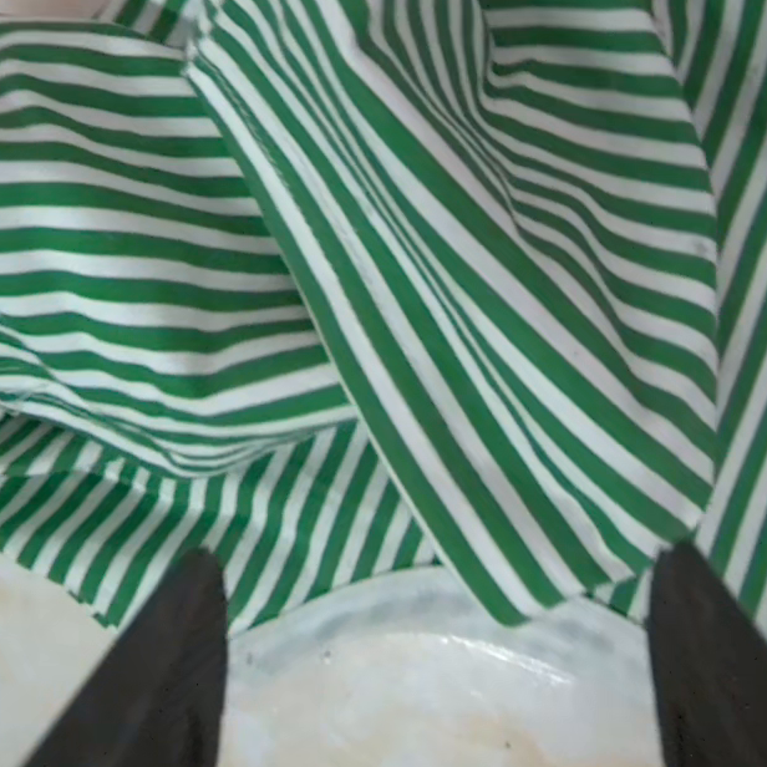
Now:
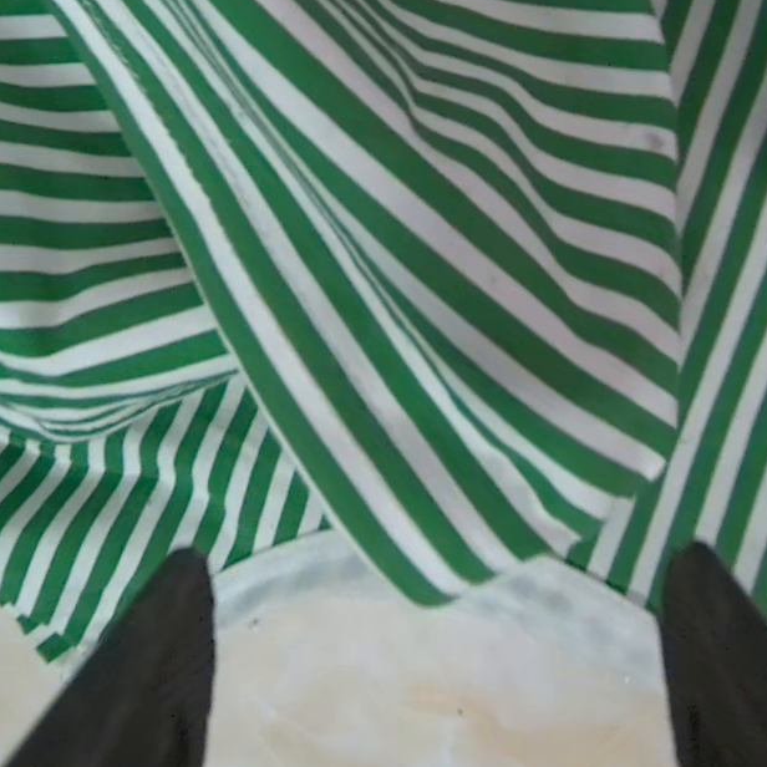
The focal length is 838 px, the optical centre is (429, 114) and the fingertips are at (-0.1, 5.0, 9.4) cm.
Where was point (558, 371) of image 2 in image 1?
[623, 430]
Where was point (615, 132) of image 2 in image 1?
[667, 238]
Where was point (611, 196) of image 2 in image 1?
[663, 290]
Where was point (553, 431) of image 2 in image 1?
[617, 479]
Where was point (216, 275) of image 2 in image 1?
[341, 338]
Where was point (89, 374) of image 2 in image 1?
[233, 415]
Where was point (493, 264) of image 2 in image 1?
[575, 340]
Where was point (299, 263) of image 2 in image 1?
[410, 331]
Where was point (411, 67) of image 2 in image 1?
[507, 178]
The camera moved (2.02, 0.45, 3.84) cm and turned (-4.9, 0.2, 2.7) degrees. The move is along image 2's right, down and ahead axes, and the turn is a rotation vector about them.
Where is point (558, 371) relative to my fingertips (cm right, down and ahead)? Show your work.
In image 1: (623, 430)
Lens distortion: small
With the camera's turn undone = (623, 430) rotated by (4.9, -0.2, -2.7) degrees = (627, 341)
Shift in x = 627 - 558 = 69 px
Pixels from centre = 627 - 429 = 198 px
Depth = (focal length · move right - pixels from centre · move ahead) / shift = (838 · 2.02 - 198 · 3.84) / 69 = (1692.76 - 760.32) / 69 = 932.44 / 69 = 13.5 cm
Right of the camera ≈ 2.1 cm
Down from the camera ≈ 3.9 cm
From the fingertips = (right, down, depth) - fingertips = (2.1, 3.9, 13.5) - (-0.1, 5.0, 9.4) = (2.2, -1.1, 4.1) cm
Is that point where the fingertips would close? no
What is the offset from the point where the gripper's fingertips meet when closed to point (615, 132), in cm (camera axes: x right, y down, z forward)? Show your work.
In image 1: (667, 238)
Lens distortion: small
With the camera's turn undone = (667, 238) rotated by (4.9, -0.2, -2.7) degrees = (666, 154)
Shift in x = 666 - 615 = 51 px
Pixels from centre = 666 - 429 = 237 px
Depth = (focal length · move right - pixels from centre · move ahead) / shift = (838 · 2.02 - 237 · 3.84) / 51 = (1692.76 - 910.08) / 51 = 782.68 / 51 = 15.3 cm
Right of the camera = (x - centre x) · depth / focal length = (615 - 429) · 15.3 / 838 = 3.4 cm
Down from the camera = (y - centre y) · depth / focal length = (132 - 114) · 15.3 / 838 = 0.3 cm
From the fingertips = (right, down, depth) - fingertips = (3.4, 0.3, 15.3) - (-0.1, 5.0, 9.4) = (3.5, -4.7, 5.9) cm
Is that point where the fingertips would close? no
